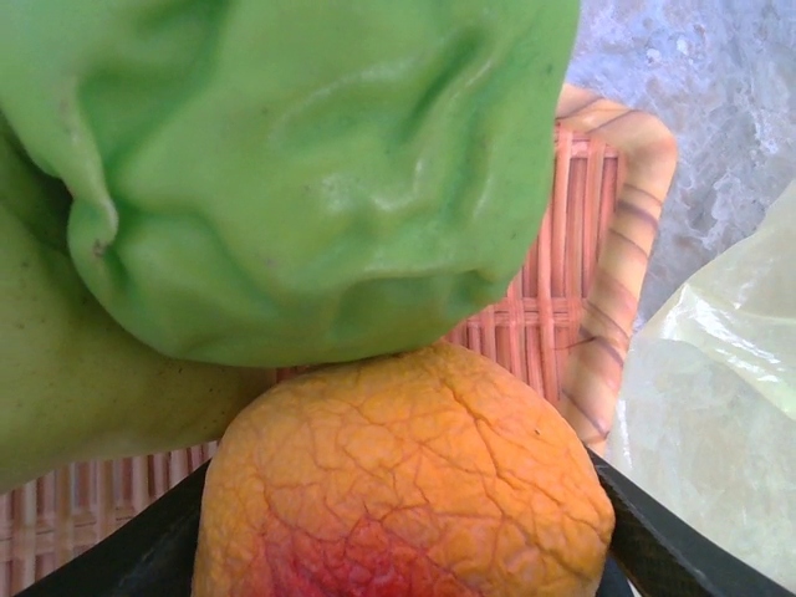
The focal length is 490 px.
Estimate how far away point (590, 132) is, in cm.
10.7
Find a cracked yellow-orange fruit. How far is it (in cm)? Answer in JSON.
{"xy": [416, 473], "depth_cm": 5.8}
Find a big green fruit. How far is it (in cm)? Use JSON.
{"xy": [307, 180], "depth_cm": 4.5}
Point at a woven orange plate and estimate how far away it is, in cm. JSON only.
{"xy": [560, 328], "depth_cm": 11.2}
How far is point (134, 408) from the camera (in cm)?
6.5
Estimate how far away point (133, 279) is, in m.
0.050
